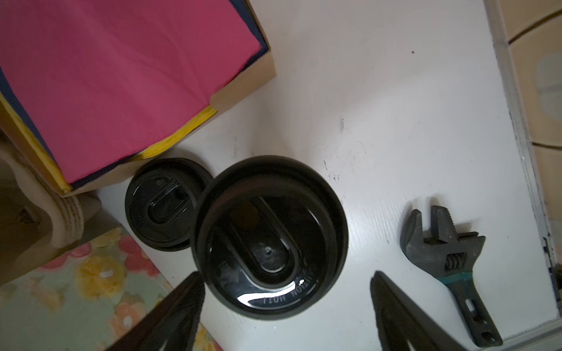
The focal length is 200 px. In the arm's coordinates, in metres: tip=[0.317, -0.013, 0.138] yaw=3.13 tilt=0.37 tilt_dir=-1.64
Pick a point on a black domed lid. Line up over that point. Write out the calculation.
Black domed lid: pixel (166, 187)
Where the gripper would land: (286, 277)
Gap right in the image ≈ -0.113 m
Gap up in the image ≈ 0.028 m
Image right, in the arm's axes = (cos(yaw), sin(yaw)) = (cos(3.13), sin(3.13)) = (-1.000, 0.012)
Image up, in the arm's axes = (-sin(yaw), cos(yaw)) = (-0.012, -1.000)
Move = gap right * image right + gap up * image up = -0.113 * (-1.000, 0.012) + 0.028 * (-0.012, -1.000) = (0.113, -0.029) m
Goal = tip + move = (0.317, -0.013) + (0.113, -0.029) = (0.430, -0.042) m
Length of the move = sqrt(0.113^2 + (-0.029)^2) = 0.117 m
Lined up before the move (within 0.02 m)? 0.117 >= 0.02, so no
